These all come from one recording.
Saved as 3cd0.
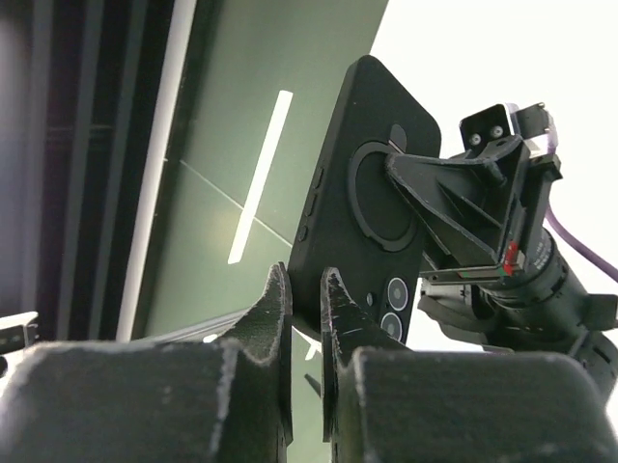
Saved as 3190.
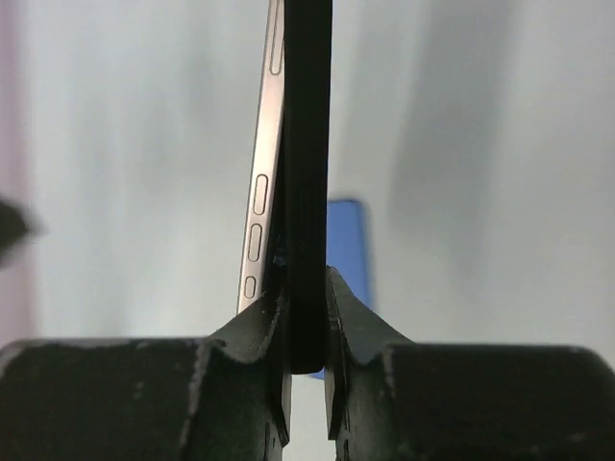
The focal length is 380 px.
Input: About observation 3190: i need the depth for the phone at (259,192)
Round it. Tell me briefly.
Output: Maybe 5 inches.
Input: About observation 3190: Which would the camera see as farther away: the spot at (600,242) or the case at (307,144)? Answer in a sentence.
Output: I think the spot at (600,242).
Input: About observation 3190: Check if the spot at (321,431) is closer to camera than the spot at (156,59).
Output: yes
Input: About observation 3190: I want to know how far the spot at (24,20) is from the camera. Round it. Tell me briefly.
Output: Maybe 25 inches.
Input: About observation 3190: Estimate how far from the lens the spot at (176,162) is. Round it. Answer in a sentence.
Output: I'd say 16 inches.
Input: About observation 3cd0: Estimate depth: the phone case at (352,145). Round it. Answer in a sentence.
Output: The camera is 7 inches from the phone case at (352,145).
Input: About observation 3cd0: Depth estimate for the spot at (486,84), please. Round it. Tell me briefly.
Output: Roughly 25 inches from the viewpoint.
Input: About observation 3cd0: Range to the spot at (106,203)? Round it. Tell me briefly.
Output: 93 inches, roughly.
